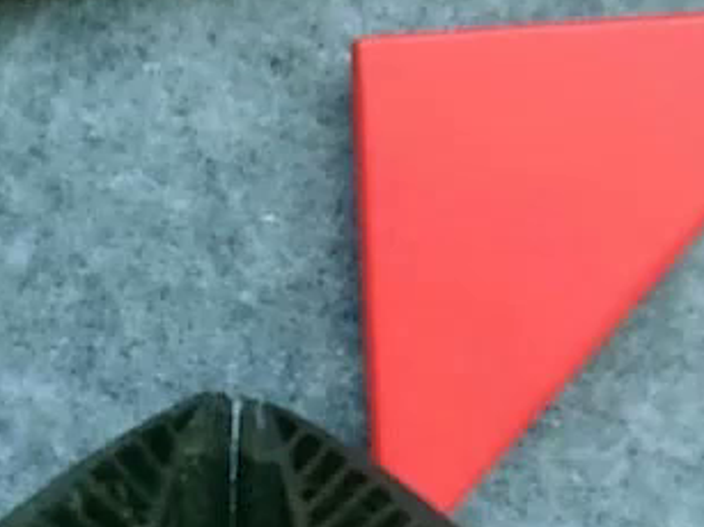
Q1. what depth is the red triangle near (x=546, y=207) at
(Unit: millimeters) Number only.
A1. 127

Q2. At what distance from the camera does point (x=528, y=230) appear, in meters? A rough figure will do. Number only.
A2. 0.13

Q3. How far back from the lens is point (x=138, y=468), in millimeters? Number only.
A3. 109

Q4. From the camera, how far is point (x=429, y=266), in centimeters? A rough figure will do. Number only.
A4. 13

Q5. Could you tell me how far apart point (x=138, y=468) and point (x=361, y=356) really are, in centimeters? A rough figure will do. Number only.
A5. 4

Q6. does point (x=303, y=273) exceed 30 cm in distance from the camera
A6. No

